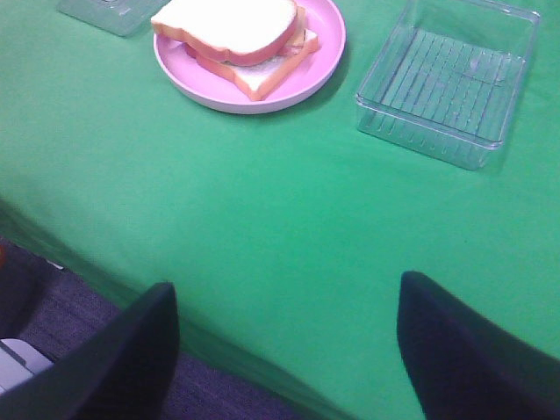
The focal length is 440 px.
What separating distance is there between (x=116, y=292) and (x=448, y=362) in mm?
373

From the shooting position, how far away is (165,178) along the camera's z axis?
0.413 m

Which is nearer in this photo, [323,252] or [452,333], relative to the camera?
[452,333]

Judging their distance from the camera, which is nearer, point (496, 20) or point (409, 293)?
point (409, 293)

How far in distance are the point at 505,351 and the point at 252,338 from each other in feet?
0.920

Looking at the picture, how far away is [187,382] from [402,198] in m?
0.824

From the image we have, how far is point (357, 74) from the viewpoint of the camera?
0.476m

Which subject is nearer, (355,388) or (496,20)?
(355,388)

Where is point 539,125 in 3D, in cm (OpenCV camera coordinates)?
(25.8, -8.4, 43.8)

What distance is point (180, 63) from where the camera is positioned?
1.558 feet

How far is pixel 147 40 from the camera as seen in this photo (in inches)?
19.96

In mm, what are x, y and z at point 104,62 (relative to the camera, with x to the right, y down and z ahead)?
(-197, -165, 490)

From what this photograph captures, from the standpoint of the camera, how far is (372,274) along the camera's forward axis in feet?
1.192

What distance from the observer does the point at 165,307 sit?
0.355 feet

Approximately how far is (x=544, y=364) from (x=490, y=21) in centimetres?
50.2

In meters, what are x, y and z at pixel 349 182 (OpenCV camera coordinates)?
(0.065, -0.026, 0.407)

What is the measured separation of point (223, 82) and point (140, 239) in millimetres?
191

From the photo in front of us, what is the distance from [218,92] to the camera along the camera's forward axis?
45.8 centimetres

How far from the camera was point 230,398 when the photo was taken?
102.0 cm

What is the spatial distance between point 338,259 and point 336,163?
0.098m

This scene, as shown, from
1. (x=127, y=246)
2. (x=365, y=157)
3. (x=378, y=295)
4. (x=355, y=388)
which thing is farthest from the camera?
(x=365, y=157)

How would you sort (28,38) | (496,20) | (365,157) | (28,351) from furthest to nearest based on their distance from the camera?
(28,351) > (28,38) > (496,20) > (365,157)

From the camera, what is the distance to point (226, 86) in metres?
0.462
